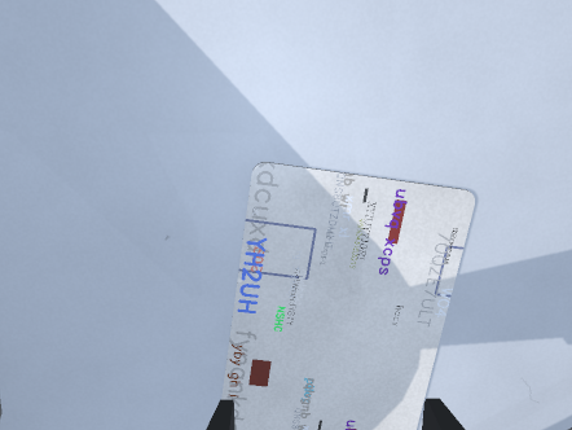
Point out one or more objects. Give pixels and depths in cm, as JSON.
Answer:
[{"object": "card", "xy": [339, 317], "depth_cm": 14.0}]

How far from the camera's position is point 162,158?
0.417 feet

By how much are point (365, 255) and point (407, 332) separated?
0.02 m

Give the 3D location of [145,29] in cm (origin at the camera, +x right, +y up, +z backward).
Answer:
(-3.0, 4.0, -11.8)

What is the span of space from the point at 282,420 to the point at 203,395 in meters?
0.02

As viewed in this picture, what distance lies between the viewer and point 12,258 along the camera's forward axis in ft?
0.44

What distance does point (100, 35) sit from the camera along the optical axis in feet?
0.39

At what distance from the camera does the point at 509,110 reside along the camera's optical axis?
12.7 centimetres

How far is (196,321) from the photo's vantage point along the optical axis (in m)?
0.14

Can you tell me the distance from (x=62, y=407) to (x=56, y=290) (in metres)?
0.03

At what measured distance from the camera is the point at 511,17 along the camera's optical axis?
12.0cm

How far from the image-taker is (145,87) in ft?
0.40

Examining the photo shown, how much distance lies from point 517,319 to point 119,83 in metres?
0.11

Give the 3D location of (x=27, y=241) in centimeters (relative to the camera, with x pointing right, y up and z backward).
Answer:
(-6.2, -0.6, -13.2)

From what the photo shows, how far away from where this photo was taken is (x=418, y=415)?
150 millimetres
